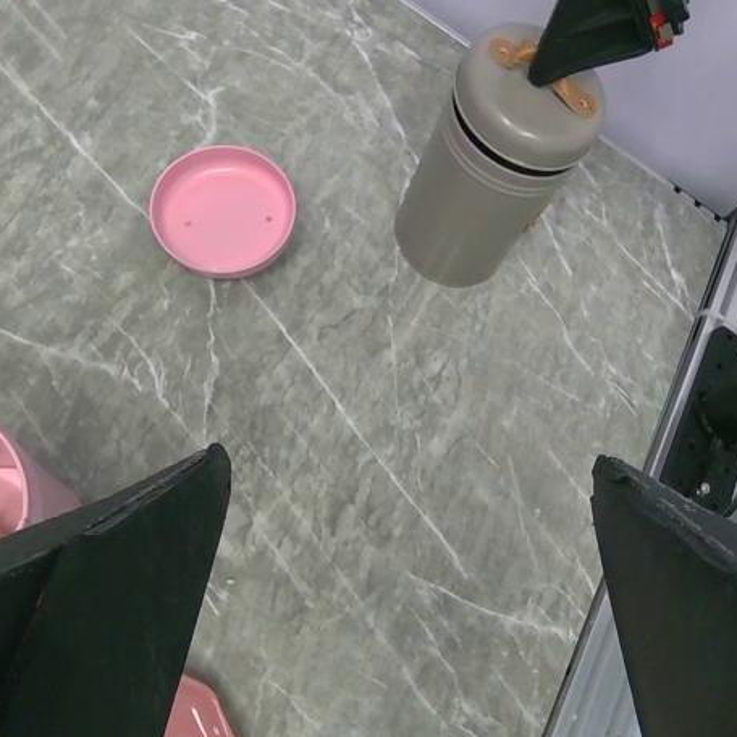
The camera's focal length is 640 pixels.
Is the fingertip distance to the grey lid shorter than 50 cm? (Y/N)

Y.

how much distance between gripper fingers and the small pink dish at (222, 202)
Tell me briefly.

Estimated at 44.4 cm.

